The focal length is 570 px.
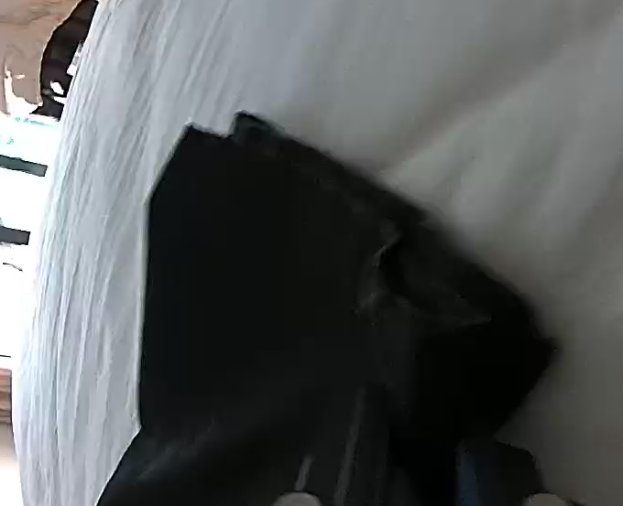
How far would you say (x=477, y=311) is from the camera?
0.403 feet

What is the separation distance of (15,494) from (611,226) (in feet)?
8.049

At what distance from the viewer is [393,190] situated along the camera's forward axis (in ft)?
0.561

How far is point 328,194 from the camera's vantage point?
0.189m

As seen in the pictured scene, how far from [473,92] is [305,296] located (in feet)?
0.279

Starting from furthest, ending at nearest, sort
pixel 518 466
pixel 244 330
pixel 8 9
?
1. pixel 8 9
2. pixel 244 330
3. pixel 518 466

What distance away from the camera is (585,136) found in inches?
4.58

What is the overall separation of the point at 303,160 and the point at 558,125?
0.348ft

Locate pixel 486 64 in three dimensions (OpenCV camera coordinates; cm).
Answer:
(4.7, -5.2, 14.5)

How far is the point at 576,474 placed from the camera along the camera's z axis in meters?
0.106

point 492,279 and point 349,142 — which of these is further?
point 349,142

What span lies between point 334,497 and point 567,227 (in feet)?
0.252

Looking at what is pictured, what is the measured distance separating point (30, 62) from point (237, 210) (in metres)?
2.151

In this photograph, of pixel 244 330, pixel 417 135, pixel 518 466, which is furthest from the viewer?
pixel 244 330

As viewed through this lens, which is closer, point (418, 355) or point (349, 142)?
point (418, 355)

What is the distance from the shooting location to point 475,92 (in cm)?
14.7

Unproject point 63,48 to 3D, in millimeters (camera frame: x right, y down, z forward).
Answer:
(-1008, -785, 1996)

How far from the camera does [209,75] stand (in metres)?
0.327

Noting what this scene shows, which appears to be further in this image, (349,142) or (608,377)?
(349,142)

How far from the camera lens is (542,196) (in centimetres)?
12.4

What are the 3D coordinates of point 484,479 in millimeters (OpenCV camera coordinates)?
(29, 40, 90)

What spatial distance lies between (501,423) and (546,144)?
0.222 feet

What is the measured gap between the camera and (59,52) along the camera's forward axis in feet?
6.539
